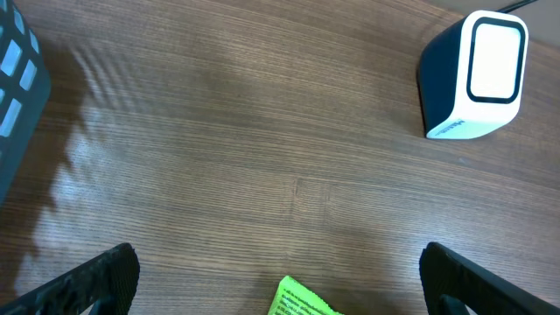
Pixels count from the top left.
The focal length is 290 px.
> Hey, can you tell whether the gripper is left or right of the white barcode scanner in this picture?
Left.
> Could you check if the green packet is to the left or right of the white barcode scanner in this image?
Left.
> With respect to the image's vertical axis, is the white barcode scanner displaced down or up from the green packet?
Up.
